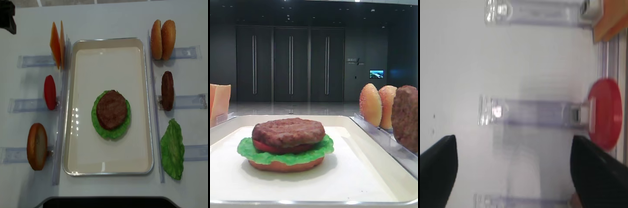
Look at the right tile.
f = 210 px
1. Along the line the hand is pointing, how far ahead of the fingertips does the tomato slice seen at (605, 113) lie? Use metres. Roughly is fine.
0.11 metres
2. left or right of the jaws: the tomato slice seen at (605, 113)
Right
